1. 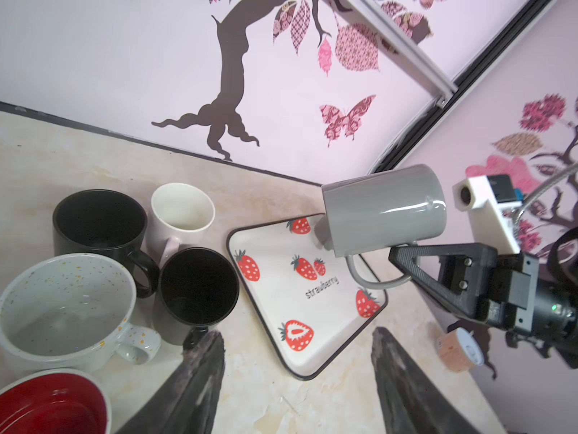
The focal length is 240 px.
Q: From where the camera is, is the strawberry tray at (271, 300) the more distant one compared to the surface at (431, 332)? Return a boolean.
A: false
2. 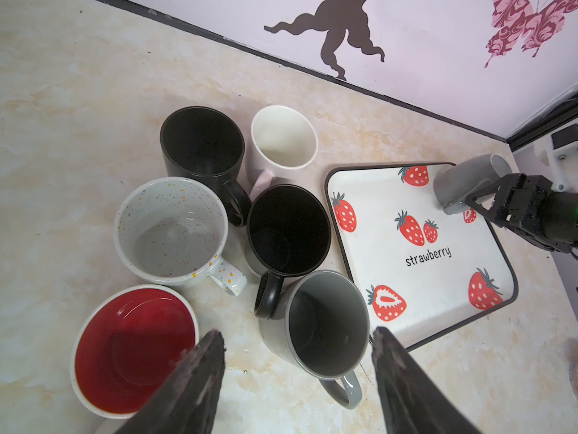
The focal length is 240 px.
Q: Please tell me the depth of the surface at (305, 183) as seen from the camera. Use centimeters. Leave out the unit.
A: 38.5
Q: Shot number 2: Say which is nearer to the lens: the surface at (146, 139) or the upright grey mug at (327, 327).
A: upright grey mug at (327, 327)
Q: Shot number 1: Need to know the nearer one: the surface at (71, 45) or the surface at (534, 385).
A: surface at (71, 45)
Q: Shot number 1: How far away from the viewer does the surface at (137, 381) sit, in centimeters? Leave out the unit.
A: 28.1
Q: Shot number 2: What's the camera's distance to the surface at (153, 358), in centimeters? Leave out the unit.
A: 25.2
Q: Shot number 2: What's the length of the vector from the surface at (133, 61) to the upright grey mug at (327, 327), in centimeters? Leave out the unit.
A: 44.0
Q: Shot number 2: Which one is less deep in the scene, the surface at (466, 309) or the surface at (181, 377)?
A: surface at (181, 377)
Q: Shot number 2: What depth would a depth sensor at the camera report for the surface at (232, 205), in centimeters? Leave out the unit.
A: 29.0
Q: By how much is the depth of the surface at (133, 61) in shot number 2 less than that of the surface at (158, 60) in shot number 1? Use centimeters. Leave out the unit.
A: 9.4
